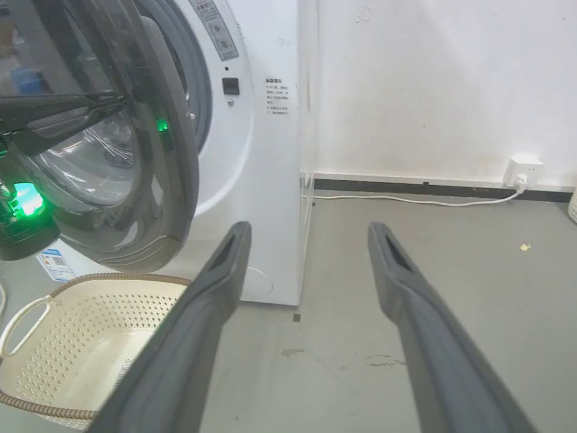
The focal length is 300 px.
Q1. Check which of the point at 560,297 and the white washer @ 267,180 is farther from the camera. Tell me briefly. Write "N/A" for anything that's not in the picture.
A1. I think the point at 560,297.

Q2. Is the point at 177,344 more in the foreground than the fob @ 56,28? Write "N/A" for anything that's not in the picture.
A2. N/A

